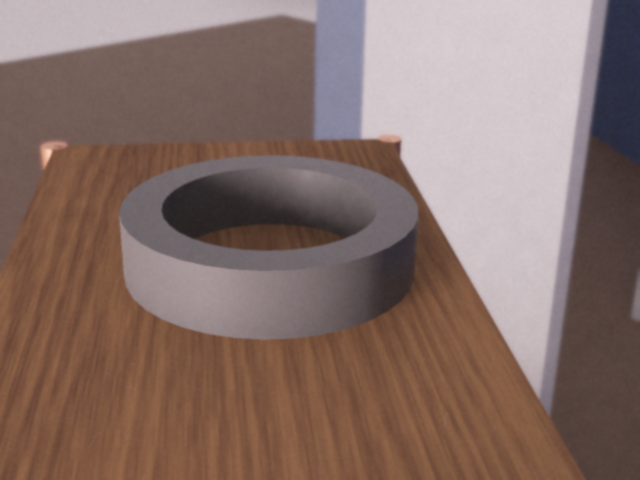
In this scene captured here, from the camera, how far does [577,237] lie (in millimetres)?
3149

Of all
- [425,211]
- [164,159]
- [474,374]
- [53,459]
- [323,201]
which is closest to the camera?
[53,459]

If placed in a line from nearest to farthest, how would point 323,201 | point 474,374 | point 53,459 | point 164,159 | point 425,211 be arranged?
point 53,459 → point 474,374 → point 323,201 → point 425,211 → point 164,159

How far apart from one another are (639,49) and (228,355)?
374.6 centimetres

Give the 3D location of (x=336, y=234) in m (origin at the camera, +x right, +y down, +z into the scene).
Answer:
(0.006, -0.002, 0.374)

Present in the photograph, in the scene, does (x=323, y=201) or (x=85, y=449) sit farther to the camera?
(x=323, y=201)

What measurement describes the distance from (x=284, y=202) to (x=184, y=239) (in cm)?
7.6

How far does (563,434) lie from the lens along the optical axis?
2.158 meters

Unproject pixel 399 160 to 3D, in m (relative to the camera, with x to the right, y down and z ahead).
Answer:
(0.038, -0.038, 0.453)

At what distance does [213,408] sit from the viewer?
0.872 feet

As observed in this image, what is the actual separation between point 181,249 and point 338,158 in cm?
16.6

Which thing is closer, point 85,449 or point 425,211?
point 85,449

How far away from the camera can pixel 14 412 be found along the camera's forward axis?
0.861ft

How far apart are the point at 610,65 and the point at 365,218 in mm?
3845

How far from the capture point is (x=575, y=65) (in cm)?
123.0

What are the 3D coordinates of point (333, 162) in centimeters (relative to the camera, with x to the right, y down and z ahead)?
(0.5, -3.1, 37.9)

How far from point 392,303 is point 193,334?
6.7 cm

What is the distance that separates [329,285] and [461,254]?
3.897 feet

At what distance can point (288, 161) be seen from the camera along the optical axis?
14.93 inches

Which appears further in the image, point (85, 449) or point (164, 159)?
point (164, 159)

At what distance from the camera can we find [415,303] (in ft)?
1.061

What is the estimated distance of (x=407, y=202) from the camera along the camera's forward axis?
1.122ft

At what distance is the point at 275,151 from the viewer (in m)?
0.462
